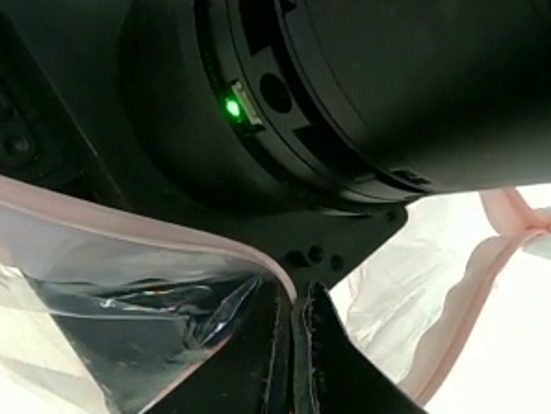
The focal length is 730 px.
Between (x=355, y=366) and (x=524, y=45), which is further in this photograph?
(x=355, y=366)

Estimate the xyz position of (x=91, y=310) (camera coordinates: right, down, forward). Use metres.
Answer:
(-0.038, 0.021, 0.150)

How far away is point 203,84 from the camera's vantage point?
0.374 feet

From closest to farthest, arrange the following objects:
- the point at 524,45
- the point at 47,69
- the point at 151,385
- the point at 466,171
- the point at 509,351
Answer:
the point at 524,45
the point at 466,171
the point at 47,69
the point at 151,385
the point at 509,351

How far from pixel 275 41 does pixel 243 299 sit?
0.211ft

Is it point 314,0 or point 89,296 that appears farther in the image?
point 89,296

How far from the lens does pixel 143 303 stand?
0.152 metres

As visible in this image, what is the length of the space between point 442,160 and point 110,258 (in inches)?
3.13

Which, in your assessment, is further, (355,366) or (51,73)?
(51,73)

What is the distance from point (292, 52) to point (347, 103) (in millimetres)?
11

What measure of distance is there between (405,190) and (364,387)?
0.028 metres

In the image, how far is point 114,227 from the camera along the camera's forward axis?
13.9cm

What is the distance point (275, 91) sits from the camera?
10.2 centimetres

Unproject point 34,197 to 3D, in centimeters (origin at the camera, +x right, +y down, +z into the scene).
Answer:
(-4.5, -0.2, 13.6)

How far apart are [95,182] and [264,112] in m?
0.049

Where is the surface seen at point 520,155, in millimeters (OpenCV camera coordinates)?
(27, -6, 78)

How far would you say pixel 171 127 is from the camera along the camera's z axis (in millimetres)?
127

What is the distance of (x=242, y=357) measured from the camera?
0.339 ft

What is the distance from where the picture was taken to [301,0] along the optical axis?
3.50 inches

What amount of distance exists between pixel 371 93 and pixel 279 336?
45mm

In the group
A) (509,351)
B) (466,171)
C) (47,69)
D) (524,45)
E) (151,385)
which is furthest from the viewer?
(509,351)

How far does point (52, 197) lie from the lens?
137mm

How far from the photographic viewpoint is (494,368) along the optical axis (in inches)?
16.02
